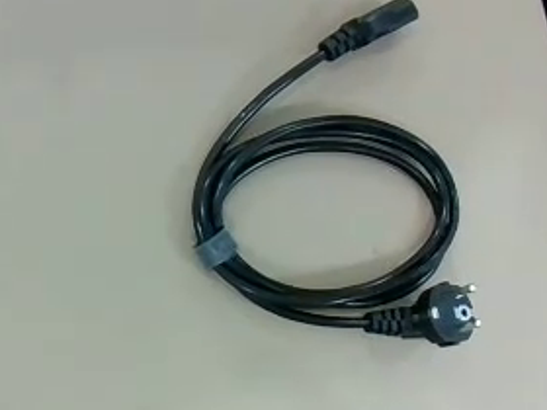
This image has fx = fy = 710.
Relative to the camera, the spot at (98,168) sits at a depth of 33.4 cm.
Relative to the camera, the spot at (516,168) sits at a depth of 44.8 cm.
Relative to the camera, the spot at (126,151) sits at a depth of 34.0 cm.
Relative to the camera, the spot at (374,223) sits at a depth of 39.9 cm.
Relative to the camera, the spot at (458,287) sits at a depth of 38.7 cm.
